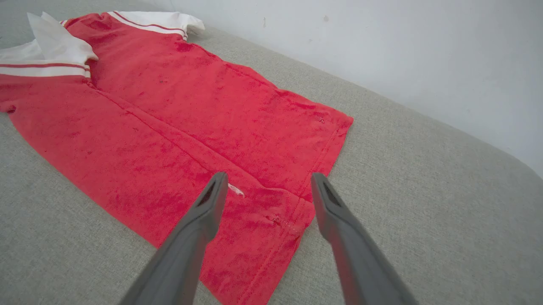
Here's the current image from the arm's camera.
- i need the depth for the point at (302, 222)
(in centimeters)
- 18.6 centimeters
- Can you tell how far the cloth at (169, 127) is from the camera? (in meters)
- 0.223 meters
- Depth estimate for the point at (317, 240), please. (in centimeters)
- 18.3 centimeters
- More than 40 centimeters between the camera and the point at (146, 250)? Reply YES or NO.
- NO
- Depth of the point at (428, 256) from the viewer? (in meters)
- 0.189 meters
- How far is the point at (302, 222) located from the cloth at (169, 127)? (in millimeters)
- 167 millimeters
